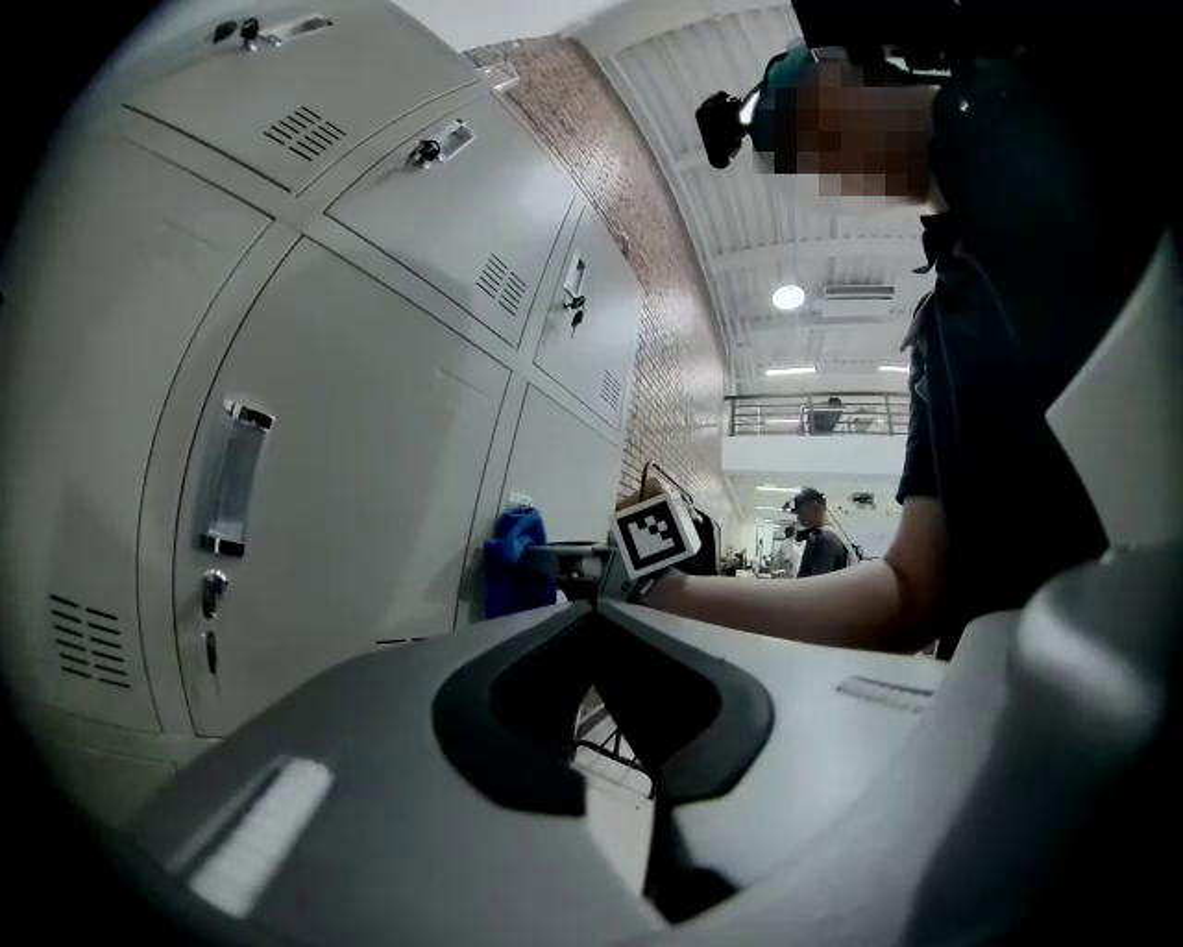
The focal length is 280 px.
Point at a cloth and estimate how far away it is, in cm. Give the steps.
Position in the image: (516, 555)
Edges: (483, 563), (548, 554)
Apparent size = √((548 − 483)² + (563 − 554)²) = 66 px
Physical size ≈ 7.3 cm
Distance from the camera = focal length × physical size ÷ apparent size = 280 × 7.3 ÷ 66 = 31.0 cm
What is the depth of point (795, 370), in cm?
470.6
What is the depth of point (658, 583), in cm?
26.0
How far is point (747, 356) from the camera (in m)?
4.974
